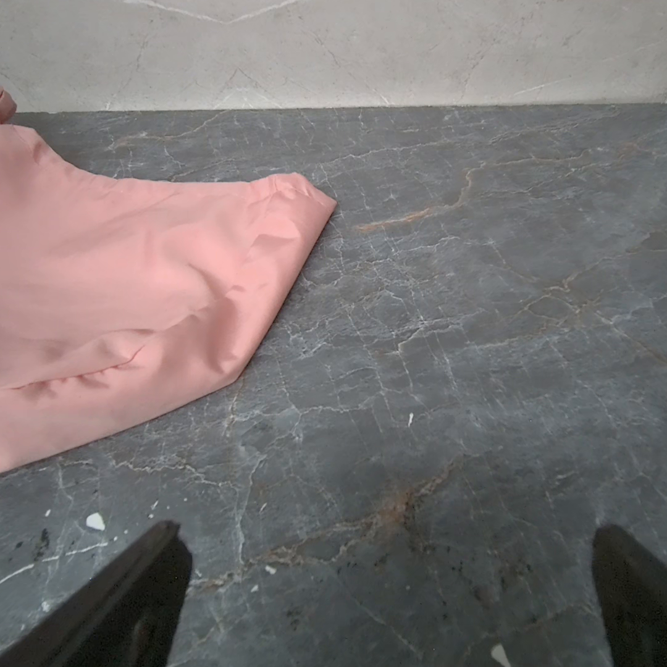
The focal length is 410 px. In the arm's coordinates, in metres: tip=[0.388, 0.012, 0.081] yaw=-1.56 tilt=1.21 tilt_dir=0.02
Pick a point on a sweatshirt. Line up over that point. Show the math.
Sweatshirt: at (45, 293)
Going straight down, the gripper lands at: (387, 603)
Error right in the picture ≈ -0.187 m
Error up in the picture ≈ 0.132 m
Picture right, in the arm's axes = (cos(yaw), sin(yaw)) = (cos(-1.56), sin(-1.56)) = (0.011, -1.000)
Picture up, in the arm's axes = (-sin(yaw), cos(yaw)) = (1.000, 0.011)
Move = error right · picture right + error up · picture up = -0.187 · (0.011, -1.000) + 0.132 · (1.000, 0.011) = (0.130, 0.188) m
Target = tip + move = (0.388, 0.012) + (0.130, 0.188) = (0.518, 0.200) m
Length of the move = √(0.130² + 0.188²) = 0.229 m
Lined up already (within 0.02 m)? 0.229 ≥ 0.02, so no
